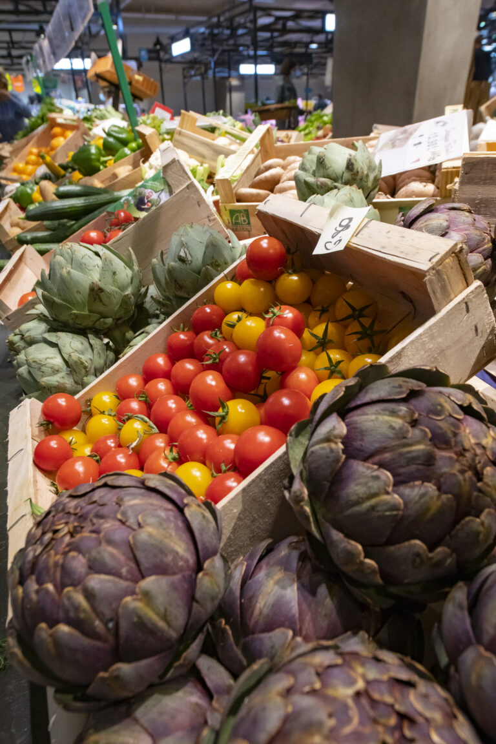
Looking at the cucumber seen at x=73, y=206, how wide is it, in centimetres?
4.3 centimetres

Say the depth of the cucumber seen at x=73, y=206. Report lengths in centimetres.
114.5 centimetres

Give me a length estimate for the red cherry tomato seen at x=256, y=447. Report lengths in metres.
0.040 metres

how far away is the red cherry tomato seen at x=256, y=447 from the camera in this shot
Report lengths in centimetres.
39.8 centimetres

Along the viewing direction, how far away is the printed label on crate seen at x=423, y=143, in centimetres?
82.2 centimetres

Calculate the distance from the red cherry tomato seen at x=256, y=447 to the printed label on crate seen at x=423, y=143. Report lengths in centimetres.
63.0 centimetres

